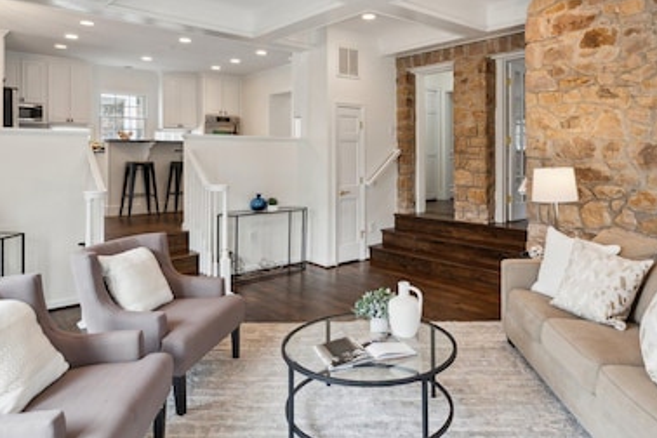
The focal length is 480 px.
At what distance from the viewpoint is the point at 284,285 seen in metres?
5.21

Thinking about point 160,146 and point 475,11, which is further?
point 160,146

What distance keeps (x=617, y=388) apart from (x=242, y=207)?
4.47 meters

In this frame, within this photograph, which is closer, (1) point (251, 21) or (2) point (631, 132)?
(2) point (631, 132)

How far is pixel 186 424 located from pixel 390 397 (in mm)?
1068

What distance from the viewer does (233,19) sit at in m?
5.08

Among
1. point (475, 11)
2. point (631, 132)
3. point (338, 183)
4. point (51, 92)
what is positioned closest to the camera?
point (631, 132)

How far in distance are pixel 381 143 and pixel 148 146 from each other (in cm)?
361

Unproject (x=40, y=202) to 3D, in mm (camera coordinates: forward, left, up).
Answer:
(4400, 2504, 169)

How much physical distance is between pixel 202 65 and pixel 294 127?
96.1 inches

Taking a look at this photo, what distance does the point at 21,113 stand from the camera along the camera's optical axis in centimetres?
687

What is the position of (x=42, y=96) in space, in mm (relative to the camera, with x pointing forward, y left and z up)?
(7130, 4124, 1811)

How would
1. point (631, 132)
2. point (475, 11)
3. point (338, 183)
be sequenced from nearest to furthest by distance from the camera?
point (631, 132) < point (475, 11) < point (338, 183)

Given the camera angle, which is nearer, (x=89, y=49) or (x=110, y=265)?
(x=110, y=265)

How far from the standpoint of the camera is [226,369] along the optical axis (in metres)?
3.16

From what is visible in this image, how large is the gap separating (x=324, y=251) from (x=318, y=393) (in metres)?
3.21

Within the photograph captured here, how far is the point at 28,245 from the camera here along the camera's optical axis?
439cm

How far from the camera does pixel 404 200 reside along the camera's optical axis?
6646 mm

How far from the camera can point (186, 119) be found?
849 centimetres

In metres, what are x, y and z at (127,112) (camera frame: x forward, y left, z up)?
(8.14, 3.32, 1.82)

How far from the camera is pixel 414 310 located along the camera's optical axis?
245cm

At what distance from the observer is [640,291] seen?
104 inches

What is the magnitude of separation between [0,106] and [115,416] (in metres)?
5.57
